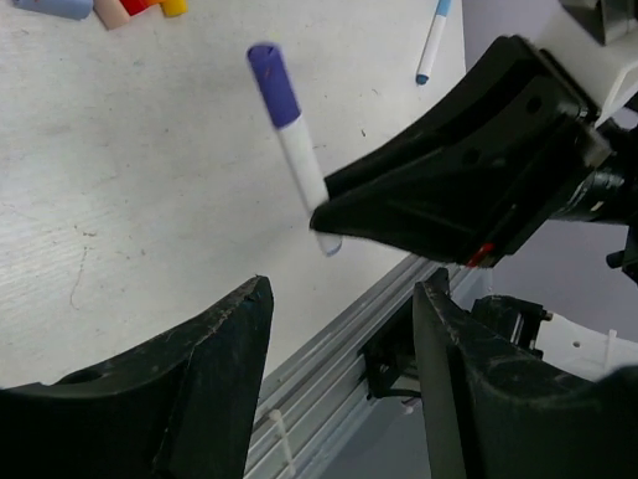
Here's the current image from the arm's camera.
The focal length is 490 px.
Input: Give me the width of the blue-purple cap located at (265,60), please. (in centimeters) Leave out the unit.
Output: 1.1
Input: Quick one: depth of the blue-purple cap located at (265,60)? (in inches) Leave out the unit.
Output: 6.6
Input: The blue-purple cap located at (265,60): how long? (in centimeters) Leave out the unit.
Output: 3.0
